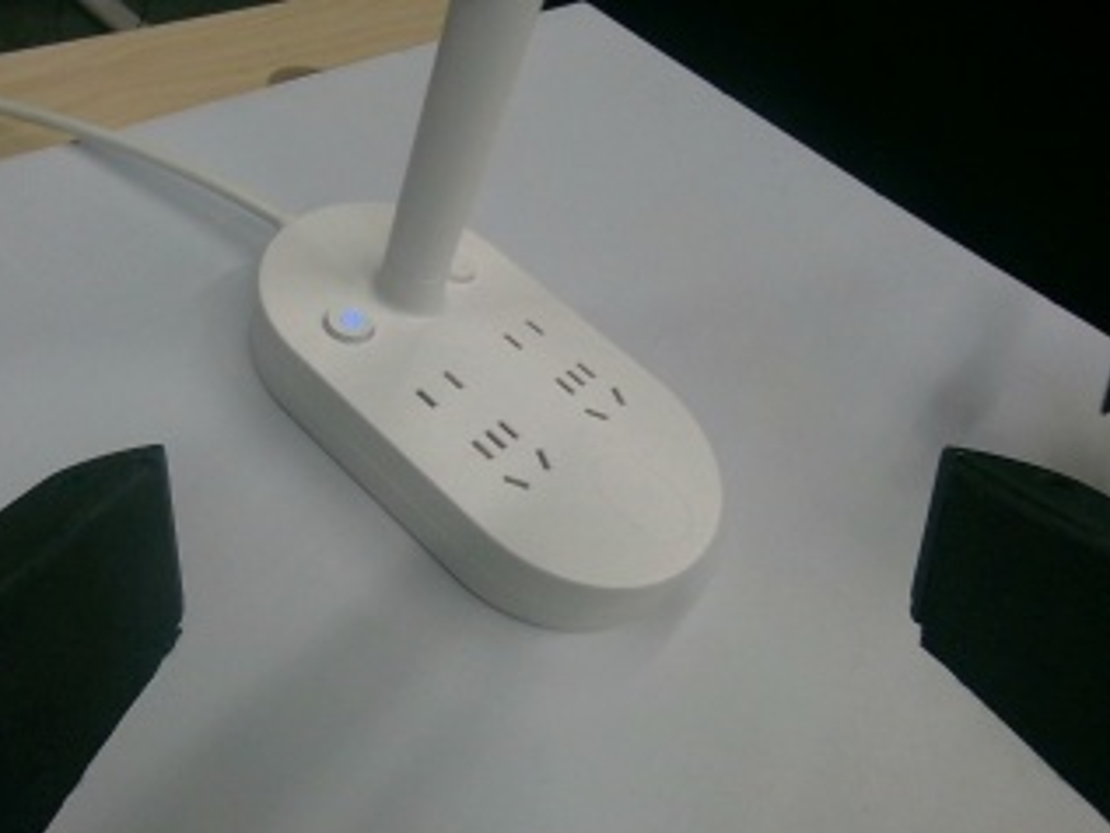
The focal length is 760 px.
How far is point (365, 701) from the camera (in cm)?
20.4
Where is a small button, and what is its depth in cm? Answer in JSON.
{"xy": [348, 323], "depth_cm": 24.3}
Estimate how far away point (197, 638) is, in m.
0.20
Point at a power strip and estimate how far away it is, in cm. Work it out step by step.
Pixel: (488, 414)
Opposite edges: (294, 224), (669, 586)
Size in pixels = sqrt((669 - 294)**2 + (586 - 224)**2) = 521 px
Real size ~ 17.4 cm
Distance from the camera = focal length * real size / size in pixels = 760 * 17.4 / 521 = 25.4 cm
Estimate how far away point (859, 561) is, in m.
0.29
